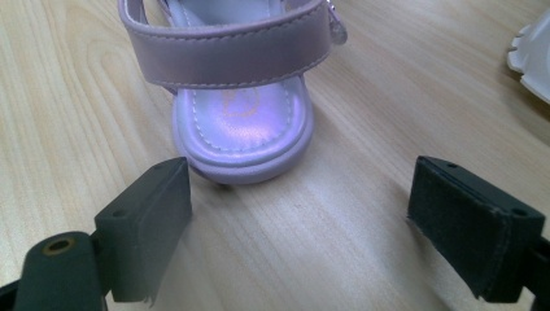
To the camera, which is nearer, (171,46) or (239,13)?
(171,46)

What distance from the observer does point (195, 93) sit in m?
0.109

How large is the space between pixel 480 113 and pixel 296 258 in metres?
0.103

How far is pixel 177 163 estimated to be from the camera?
0.083m

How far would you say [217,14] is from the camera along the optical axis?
140 millimetres

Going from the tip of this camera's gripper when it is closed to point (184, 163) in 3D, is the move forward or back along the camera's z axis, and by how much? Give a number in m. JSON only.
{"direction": "back", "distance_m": 0.025}

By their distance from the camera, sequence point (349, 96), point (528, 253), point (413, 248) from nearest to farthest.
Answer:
1. point (528, 253)
2. point (413, 248)
3. point (349, 96)

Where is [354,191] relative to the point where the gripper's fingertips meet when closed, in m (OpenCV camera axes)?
(0.021, 0.007, -0.006)

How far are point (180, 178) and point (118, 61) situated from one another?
0.096 meters

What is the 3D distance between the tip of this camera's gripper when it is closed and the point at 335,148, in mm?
19

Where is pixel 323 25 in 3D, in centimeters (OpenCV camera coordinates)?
(1.3, -3.4, 7.3)

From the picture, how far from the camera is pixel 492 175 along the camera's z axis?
10.8 cm

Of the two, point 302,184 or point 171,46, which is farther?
point 302,184

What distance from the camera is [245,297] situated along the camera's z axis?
9.0 cm

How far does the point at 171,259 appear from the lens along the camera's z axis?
0.096m

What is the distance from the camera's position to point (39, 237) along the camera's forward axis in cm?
9.9

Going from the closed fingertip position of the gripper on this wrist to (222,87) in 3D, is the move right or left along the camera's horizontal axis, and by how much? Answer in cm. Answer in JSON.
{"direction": "left", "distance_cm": 2.2}

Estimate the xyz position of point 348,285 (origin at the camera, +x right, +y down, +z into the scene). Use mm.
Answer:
(24, 42, 91)

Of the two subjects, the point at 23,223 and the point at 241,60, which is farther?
the point at 23,223

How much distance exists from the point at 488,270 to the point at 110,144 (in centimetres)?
13.3

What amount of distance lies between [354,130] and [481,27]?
101 mm

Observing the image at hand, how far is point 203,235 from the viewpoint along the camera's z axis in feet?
0.328

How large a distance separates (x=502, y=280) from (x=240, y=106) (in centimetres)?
9.0

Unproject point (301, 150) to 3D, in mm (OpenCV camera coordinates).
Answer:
(10, -1, 103)

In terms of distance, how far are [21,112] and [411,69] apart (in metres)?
0.184

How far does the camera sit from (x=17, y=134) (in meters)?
0.122

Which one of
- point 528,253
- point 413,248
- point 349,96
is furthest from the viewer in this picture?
point 349,96
